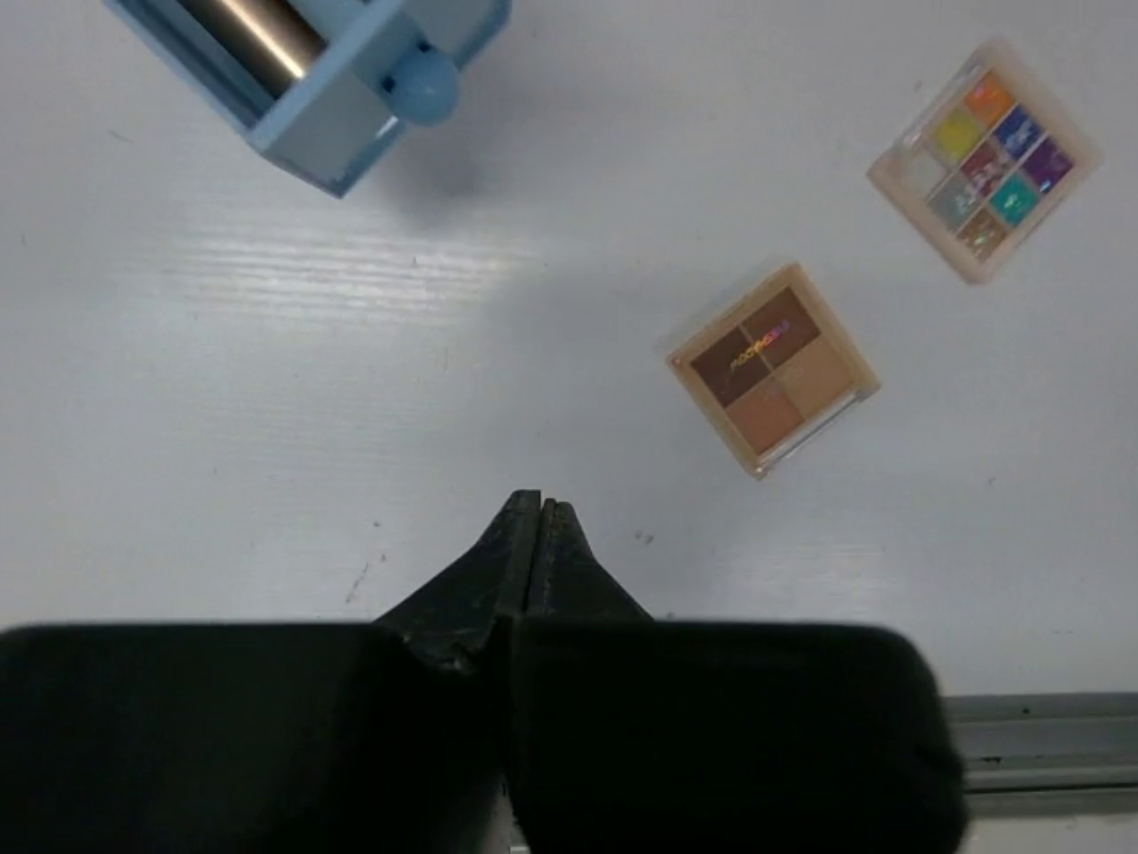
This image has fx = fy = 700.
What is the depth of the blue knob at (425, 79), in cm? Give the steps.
Actual size ≈ 1.7 cm
Edges: (405, 120), (440, 52)
Size in the image = √((440 - 405)² + (120 - 52)²) = 76 px
Depth = focal length × actual size / size in the image = 700 × 1.7 / 76 = 15.7 cm
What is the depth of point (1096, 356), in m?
0.315
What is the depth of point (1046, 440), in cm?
32.0
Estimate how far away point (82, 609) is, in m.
0.300
